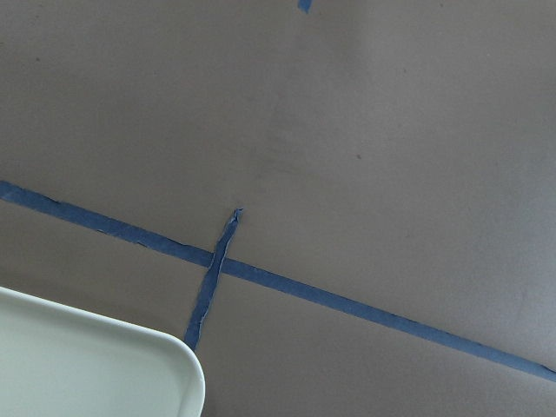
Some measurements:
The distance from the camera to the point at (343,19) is 32.5 cm.
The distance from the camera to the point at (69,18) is 25.4 cm.
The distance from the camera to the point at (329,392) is 27.0 cm.
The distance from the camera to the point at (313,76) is 30.6 cm.
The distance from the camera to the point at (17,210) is 22.7 cm.
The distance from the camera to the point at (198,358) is 24.6 cm.
